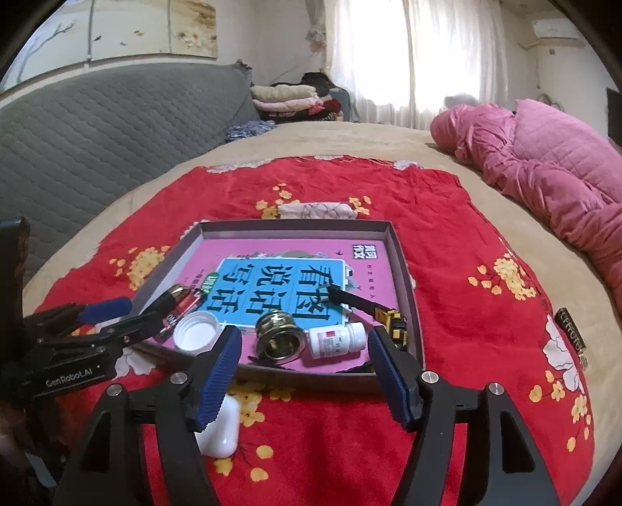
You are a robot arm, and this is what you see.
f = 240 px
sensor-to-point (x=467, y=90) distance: 171 cm.
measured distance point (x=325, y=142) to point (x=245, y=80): 117 cm.
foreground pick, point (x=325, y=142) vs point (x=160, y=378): Point (x=160, y=378).
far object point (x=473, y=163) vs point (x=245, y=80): Point (x=245, y=80).
